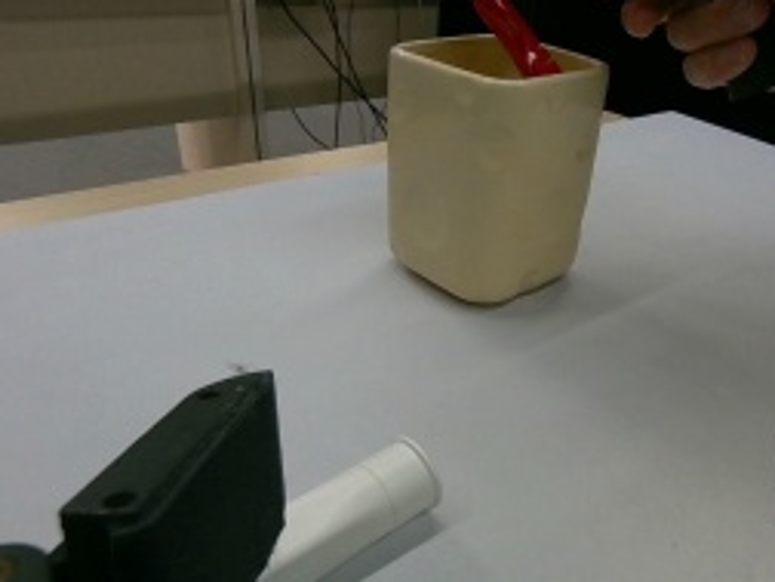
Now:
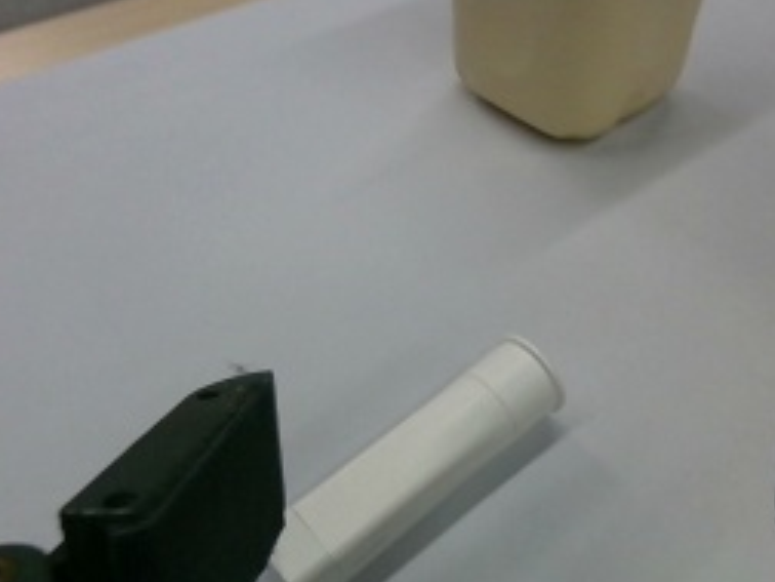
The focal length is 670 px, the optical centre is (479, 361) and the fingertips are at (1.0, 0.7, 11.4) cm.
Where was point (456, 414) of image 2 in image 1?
[341, 495]
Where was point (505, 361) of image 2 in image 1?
[394, 457]
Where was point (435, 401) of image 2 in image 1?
[325, 485]
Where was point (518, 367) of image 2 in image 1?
[403, 462]
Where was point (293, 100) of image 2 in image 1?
[250, 261]
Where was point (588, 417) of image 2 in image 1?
[463, 517]
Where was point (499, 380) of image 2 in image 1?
[386, 471]
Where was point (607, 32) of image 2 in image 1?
[503, 216]
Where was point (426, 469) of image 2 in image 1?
[307, 539]
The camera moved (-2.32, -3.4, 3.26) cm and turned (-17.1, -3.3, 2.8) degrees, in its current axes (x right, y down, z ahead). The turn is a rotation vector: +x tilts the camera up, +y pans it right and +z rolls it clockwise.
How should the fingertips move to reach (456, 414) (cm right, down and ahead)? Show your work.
Match in image 1: (341, 495)
Lens distortion: small
With the camera's turn undone = (341, 495) rotated by (17.1, 3.3, -2.8) degrees = (385, 298)
Parallax in y = 298 - 414 = -116 px
Pixels from centre = 298 - 361 = -63 px
Depth = (focal length * move down - pixels from centre * move ahead) / parallax = (670 * (-3.4) - (-63) * 3.26) / (-116) = (-2278 - (-205.38)) / (-116) = -2072.62 / (-116) = 17.9 cm
Right of the camera = (x - centre x) * depth / focal length = (456 - 479) * 17.9 / 670 = -0.6 cm
Down from the camera = (y - centre y) * depth / focal length = (414 - 361) * 17.9 / 670 = 1.4 cm
From the fingertips = (right, down, depth) - fingertips = (-0.6, 1.4, 17.9) - (1.0, 0.7, 11.4) = (-1.6, 0.7, 6.5) cm
Between the fingers? no
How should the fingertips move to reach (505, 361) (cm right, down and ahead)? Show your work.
Match in image 1: (394, 457)
Lens distortion: small
With the camera's turn undone = (394, 457) rotated by (17.1, 3.3, -2.8) degrees = (433, 259)
Parallax in y = 259 - 361 = -102 px
Pixels from centre = 259 - 361 = -102 px
Depth = (focal length * move down - pixels from centre * move ahead) / parallax = (670 * (-3.4) - (-102) * 3.26) / (-102) = (-2278 - (-332.52)) / (-102) = -1945.48 / (-102) = 19.1 cm
Right of the camera = (x - centre x) * depth / focal length = (505 - 479) * 19.1 / 670 = 0.7 cm
Down from the camera = (y - centre y) * depth / focal length = (361 - 361) * 19.1 / 670 = 0.0 cm
From the fingertips = (right, down, depth) - fingertips = (0.7, 0.0, 19.1) - (1.0, 0.7, 11.4) = (-0.3, -0.7, 7.7) cm
Between the fingers? no
